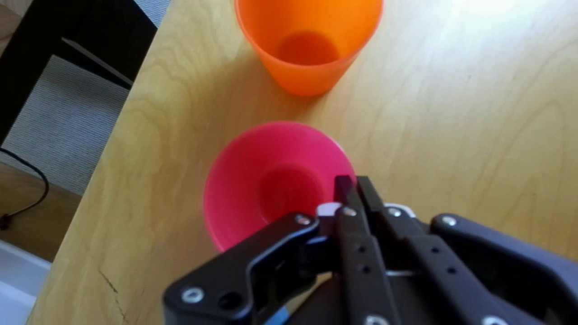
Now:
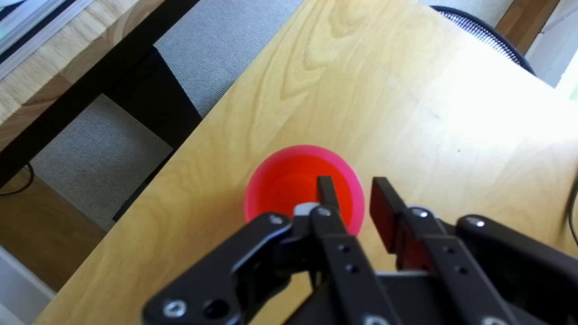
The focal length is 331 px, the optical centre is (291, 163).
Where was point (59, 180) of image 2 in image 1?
[74, 182]
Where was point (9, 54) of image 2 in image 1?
out of view
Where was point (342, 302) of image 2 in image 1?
on the gripper
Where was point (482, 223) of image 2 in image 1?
on the gripper
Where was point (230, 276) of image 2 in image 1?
on the gripper
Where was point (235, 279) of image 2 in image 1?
on the gripper
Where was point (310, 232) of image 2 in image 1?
on the gripper
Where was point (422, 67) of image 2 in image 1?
out of view
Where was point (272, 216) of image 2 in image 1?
on the gripper
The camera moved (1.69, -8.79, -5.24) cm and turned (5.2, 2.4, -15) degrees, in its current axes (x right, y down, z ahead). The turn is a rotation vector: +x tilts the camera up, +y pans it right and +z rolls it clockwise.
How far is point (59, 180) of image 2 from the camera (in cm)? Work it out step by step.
Match in image 1: (74, 182)
Lens distortion: small
With the camera's turn undone = (74, 182) rotated by (-5.2, -2.4, 15) degrees = (52, 152)
Parallax in y = 152 - 180 = -28 px
Pixels from centre = 152 - 163 = -11 px
Depth = (focal length · move down - pixels from centre · move ahead) / parallax = (331 · (-8.79) - (-11) · (-5.24)) / (-28) = (-2909.49 - 57.64) / (-28) = -2967.13 / (-28) = 106.0 cm
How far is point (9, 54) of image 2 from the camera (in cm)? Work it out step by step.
Match in image 1: out of view, so can't triangulate
Estimated depth ≈ 33.8 cm
